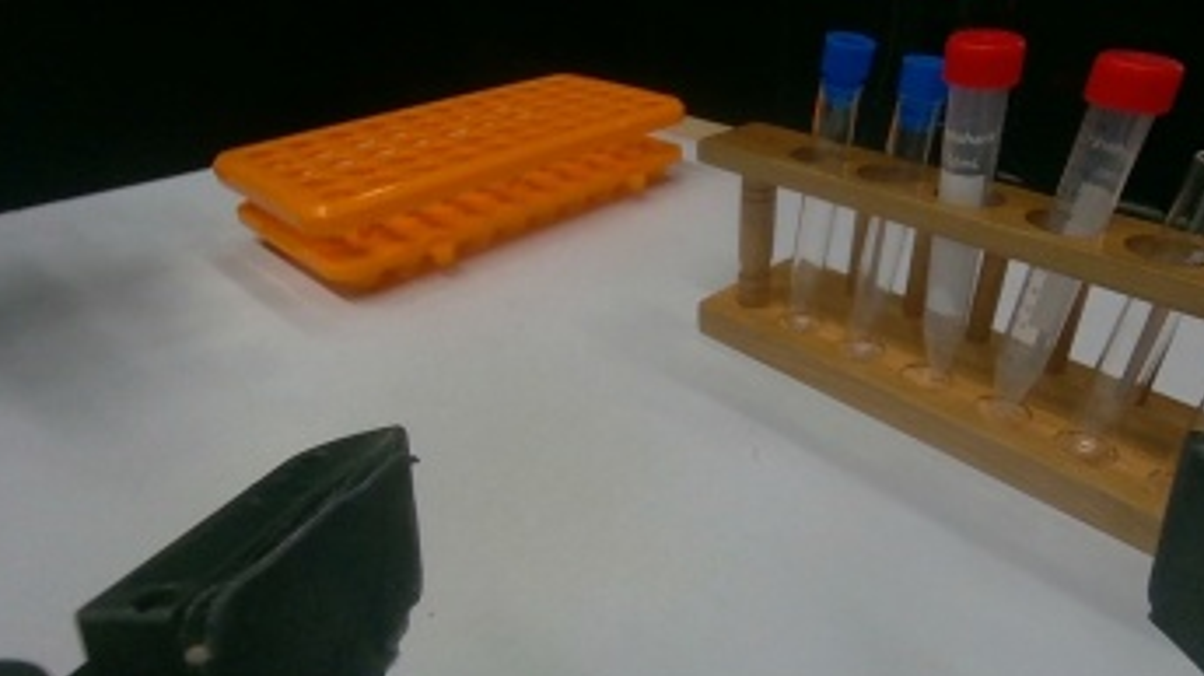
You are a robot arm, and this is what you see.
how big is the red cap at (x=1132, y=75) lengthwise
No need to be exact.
2 cm.
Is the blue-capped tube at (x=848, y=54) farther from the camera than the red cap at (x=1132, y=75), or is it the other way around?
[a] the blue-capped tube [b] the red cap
[a]
